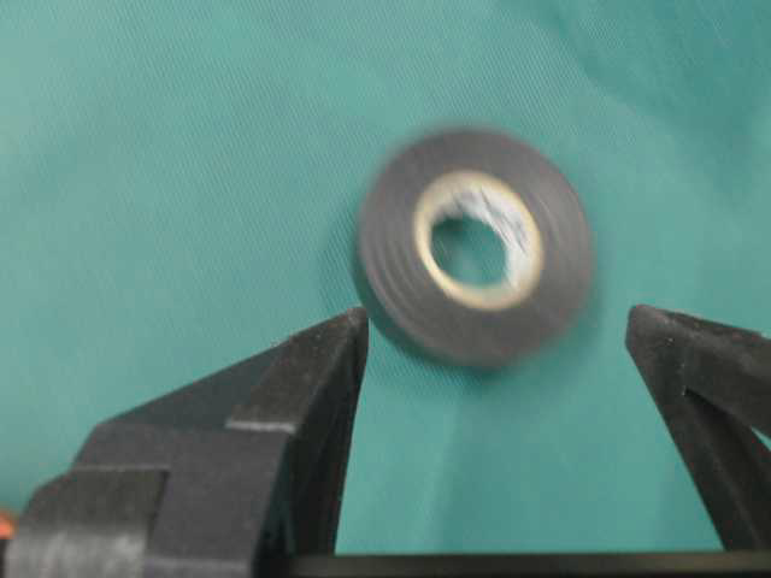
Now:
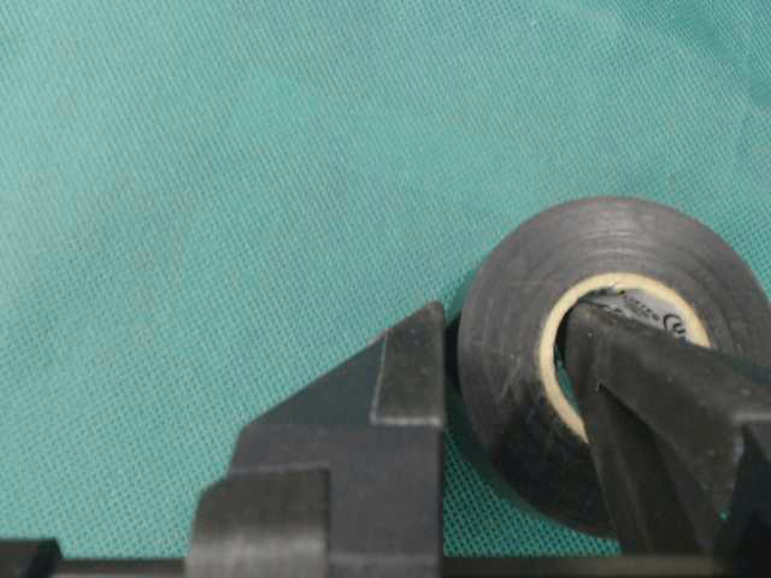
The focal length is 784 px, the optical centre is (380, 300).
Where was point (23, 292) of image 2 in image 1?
[56, 152]
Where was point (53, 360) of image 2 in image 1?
[72, 202]
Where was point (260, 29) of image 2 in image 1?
out of view
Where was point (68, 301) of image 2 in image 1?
[88, 163]
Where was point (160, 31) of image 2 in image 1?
out of view
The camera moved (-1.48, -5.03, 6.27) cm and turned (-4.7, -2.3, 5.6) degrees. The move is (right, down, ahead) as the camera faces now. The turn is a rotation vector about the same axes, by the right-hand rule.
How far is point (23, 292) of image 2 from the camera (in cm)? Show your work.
Same point in image 1: (56, 152)
Lens distortion: small
Without the rotation = (56, 152) rotated by (4.7, 2.3, -5.6) degrees = (71, 118)
Disparity in y = 118 − 292 = -174 px
Pixels from centre = 118 − 300 = -182 px
Depth = (focal length × move down − pixels from centre × move ahead) / disparity = (784 × (-5.03) − (-182) × 6.27) / (-174) = (-3943.52 − (-1141.14)) / (-174) = -2802.38 / (-174) = 16.1 cm
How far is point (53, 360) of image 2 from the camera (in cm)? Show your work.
Same point in image 1: (72, 202)
Lens distortion: small
Without the rotation = (72, 202) rotated by (4.7, 2.3, -5.6) degrees = (93, 167)
Disparity in y = 167 − 360 = -193 px
Pixels from centre = 167 − 300 = -133 px
Depth = (focal length × move down − pixels from centre × move ahead) / disparity = (784 × (-5.03) − (-133) × 6.27) / (-193) = (-3943.52 − (-833.91)) / (-193) = -3109.61 / (-193) = 16.1 cm
